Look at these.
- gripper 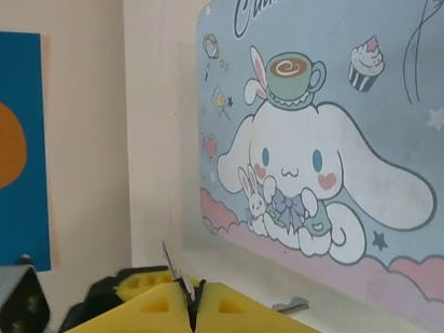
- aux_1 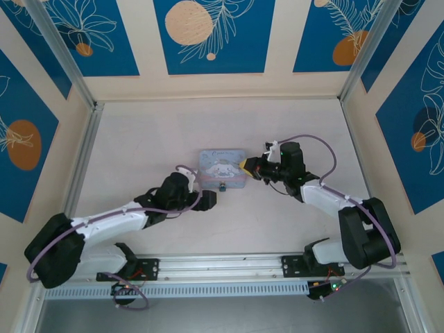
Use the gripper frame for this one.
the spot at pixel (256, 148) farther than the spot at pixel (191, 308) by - 12 centimetres.
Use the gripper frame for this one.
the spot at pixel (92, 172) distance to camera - 75 centimetres.
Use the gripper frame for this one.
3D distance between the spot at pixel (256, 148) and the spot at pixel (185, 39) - 30 centimetres.
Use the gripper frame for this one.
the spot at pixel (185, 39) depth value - 46 centimetres.
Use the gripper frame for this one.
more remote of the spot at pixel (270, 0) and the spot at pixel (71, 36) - The spot at pixel (71, 36).
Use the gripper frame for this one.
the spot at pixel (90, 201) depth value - 75 centimetres.
